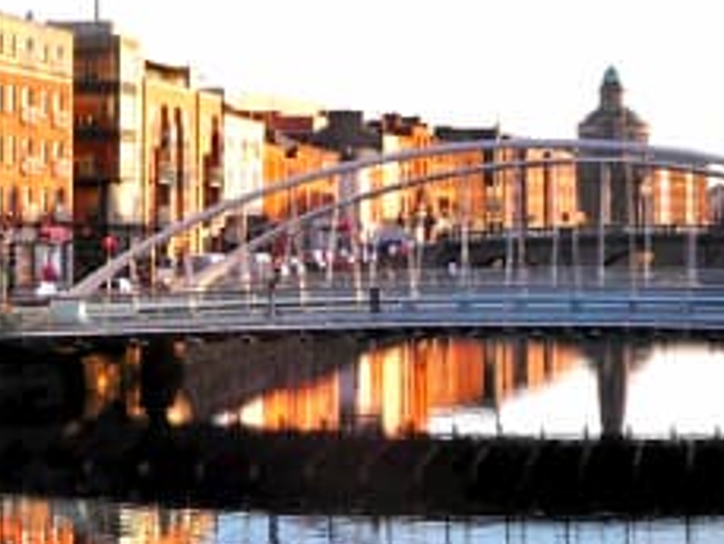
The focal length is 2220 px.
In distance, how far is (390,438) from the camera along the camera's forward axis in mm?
56803

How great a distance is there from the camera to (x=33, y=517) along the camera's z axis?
136 feet

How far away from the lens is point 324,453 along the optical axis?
52671mm

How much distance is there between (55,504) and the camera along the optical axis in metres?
43.7

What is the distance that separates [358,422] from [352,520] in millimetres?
18318

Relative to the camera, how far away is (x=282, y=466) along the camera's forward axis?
50438mm

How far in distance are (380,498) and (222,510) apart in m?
3.66

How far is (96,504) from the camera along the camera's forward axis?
4410 cm

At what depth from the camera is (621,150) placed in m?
57.8

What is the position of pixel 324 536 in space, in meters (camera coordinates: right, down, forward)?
(-0.68, 4.81, 40.51)

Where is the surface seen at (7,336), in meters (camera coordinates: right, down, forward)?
(-8.84, 1.62, 56.11)

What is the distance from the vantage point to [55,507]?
43196mm

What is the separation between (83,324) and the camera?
54.8 meters

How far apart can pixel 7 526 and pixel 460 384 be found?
127 ft

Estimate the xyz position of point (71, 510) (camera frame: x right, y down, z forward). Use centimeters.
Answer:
(-557, 459, 4296)

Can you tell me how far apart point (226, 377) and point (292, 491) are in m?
27.5
